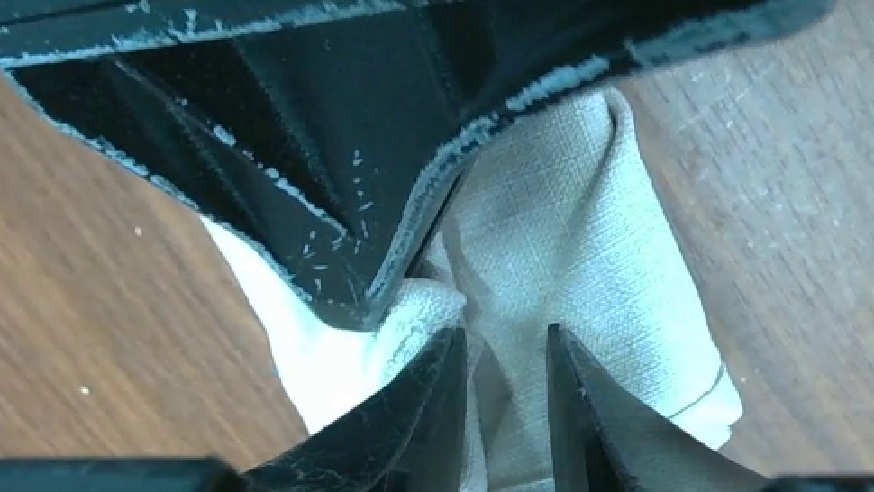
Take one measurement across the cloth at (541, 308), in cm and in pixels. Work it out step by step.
Actual span ≈ 9.1 cm
Opposite edges: (294, 403), (679, 256)
Apparent span = √((679 - 294)² + (403 - 256)²) = 412 px
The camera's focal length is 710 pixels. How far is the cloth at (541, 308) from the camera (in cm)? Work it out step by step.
Distance from the camera = focal length · actual span / apparent span = 710 · 9.1 / 412 = 15.7 cm
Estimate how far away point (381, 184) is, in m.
0.106
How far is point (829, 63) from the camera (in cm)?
14.5
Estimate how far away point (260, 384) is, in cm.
17.8
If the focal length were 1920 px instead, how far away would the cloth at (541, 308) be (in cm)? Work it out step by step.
Distance from the camera = focal length · actual span / apparent span = 1920 · 9.1 / 412 = 42.4 cm
